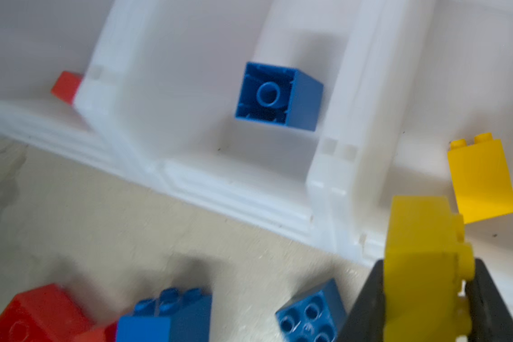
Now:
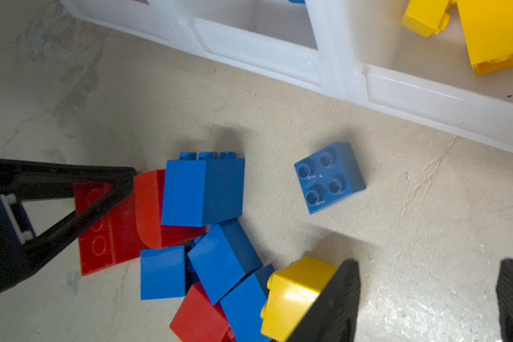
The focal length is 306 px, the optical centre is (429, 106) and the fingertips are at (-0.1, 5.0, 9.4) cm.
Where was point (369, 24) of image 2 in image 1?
[367, 189]
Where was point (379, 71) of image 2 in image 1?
[374, 236]
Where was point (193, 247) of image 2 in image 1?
out of view
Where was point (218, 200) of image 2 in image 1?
out of view
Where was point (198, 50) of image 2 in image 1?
[163, 188]
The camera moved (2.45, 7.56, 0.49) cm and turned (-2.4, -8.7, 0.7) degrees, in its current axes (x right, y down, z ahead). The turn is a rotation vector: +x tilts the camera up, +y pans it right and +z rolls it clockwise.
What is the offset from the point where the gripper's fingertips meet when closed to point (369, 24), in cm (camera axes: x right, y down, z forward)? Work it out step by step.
In image 1: (367, 189)
Lens distortion: small
Corrected for the turn = (367, 189) rotated by (2.4, 8.7, -0.7) degrees = (416, 174)
Shift in y = 174 - 24 = 150 px
Pixels from centre = 174 - 106 = 68 px
Depth = (focal length · move down - pixels from centre · move ahead) / shift = (306 · 7.56 - 68 · 0.49) / 150 = (2313.36 - 33.32) / 150 = 2280.04 / 150 = 15.2 cm
Right of the camera ≈ -3.0 cm
Down from the camera ≈ -3.8 cm
Offset = (right, down, depth) - fingertips = (-3.0, -3.8, 15.2) - (-0.1, 5.0, 9.4) = (-2.9, -8.8, 5.8) cm
Would closing now pinch that exact spot? no
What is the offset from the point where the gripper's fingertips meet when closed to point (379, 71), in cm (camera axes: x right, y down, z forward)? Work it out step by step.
In image 1: (374, 236)
Lens distortion: small
Corrected for the turn = (374, 236) rotated by (2.4, 8.7, -0.7) degrees = (423, 220)
Shift in y = 220 - 71 = 149 px
Pixels from centre = 220 - 106 = 114 px
Depth = (focal length · move down - pixels from centre · move ahead) / shift = (306 · 7.56 - 114 · 0.49) / 149 = (2313.36 - 55.86) / 149 = 2257.5 / 149 = 15.2 cm
Right of the camera = (x - centre x) · depth / focal length = (379 - 429) · 15.2 / 306 = -2.5 cm
Down from the camera = (y - centre y) · depth / focal length = (71 - 106) · 15.2 / 306 = -1.7 cm
Offset = (right, down, depth) - fingertips = (-2.5, -1.7, 15.2) - (-0.1, 5.0, 9.4) = (-2.4, -6.7, 5.8) cm
Would closing now pinch that exact spot? no
